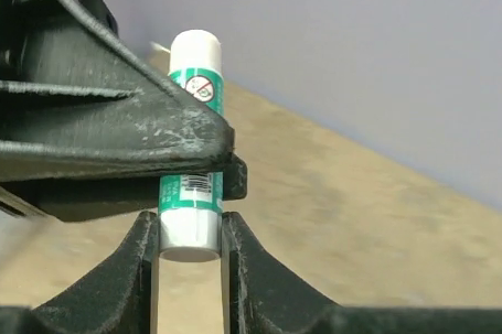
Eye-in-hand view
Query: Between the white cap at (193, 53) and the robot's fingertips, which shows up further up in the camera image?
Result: the white cap at (193, 53)
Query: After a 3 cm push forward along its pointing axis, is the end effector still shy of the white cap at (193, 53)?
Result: yes
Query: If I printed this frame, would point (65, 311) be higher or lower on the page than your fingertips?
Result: lower
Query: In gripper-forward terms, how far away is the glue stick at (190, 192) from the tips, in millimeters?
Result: 9
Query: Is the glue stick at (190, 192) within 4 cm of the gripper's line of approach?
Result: yes
